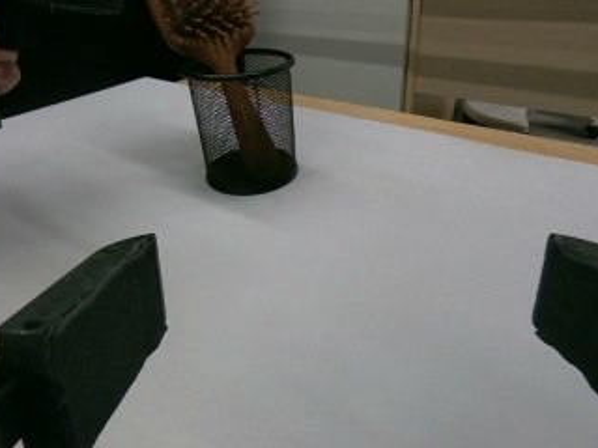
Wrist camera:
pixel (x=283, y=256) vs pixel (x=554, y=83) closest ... Pixel (x=283, y=256).
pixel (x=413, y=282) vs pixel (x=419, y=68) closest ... Pixel (x=413, y=282).
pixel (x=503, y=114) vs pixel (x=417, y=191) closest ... Pixel (x=417, y=191).
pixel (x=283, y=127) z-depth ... 32.6 cm.
